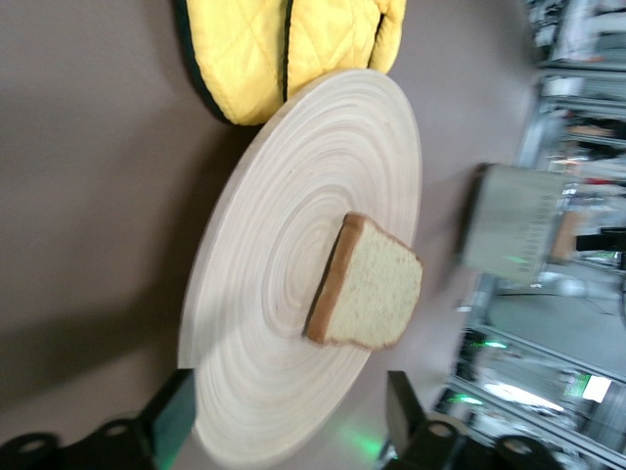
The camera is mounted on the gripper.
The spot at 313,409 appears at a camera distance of 345 millimetres.
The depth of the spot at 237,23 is 173 millimetres.
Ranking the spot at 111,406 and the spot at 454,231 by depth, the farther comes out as the spot at 454,231.
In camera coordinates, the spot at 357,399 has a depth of 556 millimetres.
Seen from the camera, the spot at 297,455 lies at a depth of 424 millimetres.
